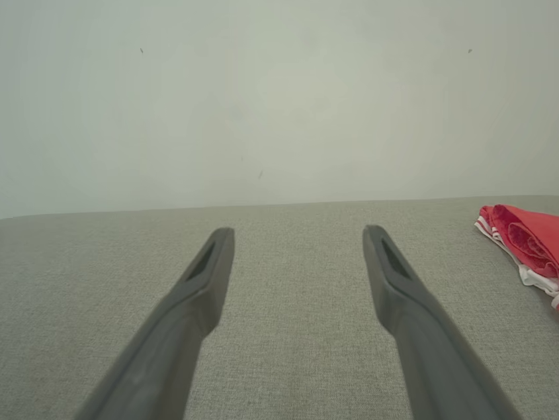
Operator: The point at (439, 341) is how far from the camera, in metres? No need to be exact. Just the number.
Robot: 0.06
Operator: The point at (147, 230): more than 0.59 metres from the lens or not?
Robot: no
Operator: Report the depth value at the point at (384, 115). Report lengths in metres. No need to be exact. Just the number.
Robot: 0.55
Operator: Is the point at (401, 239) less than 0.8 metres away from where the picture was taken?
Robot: yes
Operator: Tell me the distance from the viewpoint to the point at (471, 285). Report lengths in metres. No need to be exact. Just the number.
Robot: 0.27
